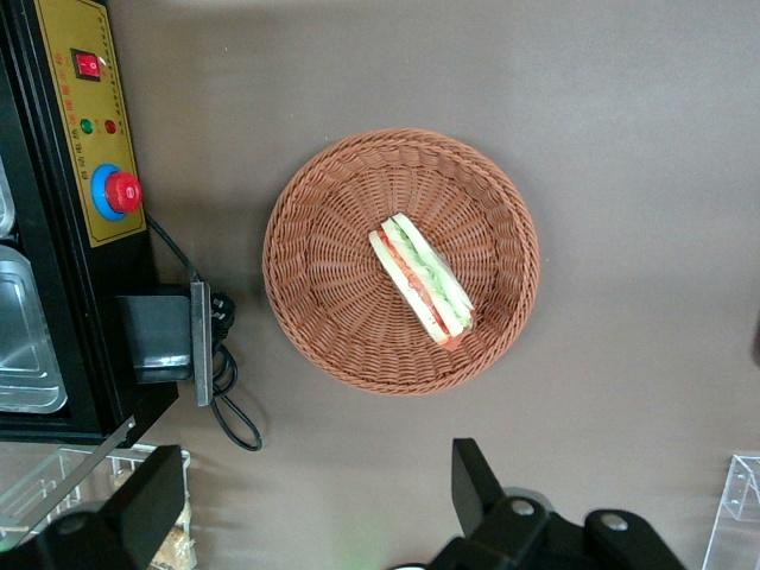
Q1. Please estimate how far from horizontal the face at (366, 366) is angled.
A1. 56°

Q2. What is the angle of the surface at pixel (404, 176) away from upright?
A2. 85°

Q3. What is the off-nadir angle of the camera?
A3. 19°

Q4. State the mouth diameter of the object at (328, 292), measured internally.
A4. 272 mm

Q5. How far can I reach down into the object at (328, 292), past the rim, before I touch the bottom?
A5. 45 mm

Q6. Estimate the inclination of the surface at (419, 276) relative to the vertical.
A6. 47°

